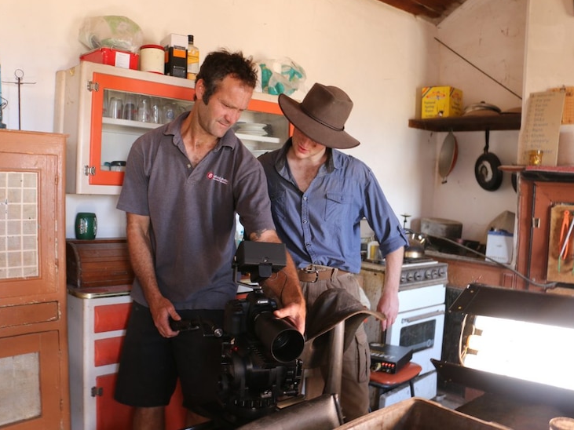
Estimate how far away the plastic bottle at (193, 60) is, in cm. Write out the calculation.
Opposite edges: (193, 35), (193, 80)
Actual span ≈ 23.1 cm
Span in pixels = 80 - 35 = 45 px
Focal length ≈ 520 px
Distance = focal length × actual span / span in pixels = 520 × 23.1 / 45 = 266.9 cm
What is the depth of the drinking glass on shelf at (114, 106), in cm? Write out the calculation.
Opposite edges: (115, 97), (115, 118)
Actual span ≈ 9.9 cm
Span in pixels = 118 - 97 = 21 px
Distance = focal length × actual span / span in pixels = 520 × 9.9 / 21 = 245.1 cm
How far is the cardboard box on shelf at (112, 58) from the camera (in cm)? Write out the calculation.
Opposite edges: (80, 55), (138, 66)
Actual span ≈ 26.6 cm
Span in pixels = √((138 - 80)² + (66 - 55)²) = 59 px
Distance = focal length × actual span / span in pixels = 520 × 26.6 / 59 = 234.4 cm
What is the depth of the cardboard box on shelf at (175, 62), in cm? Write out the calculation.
Opposite edges: (176, 46), (176, 77)
Actual span ≈ 15.2 cm
Span in pixels = 77 - 46 = 31 px
Distance = focal length × actual span / span in pixels = 520 × 15.2 / 31 = 255.0 cm
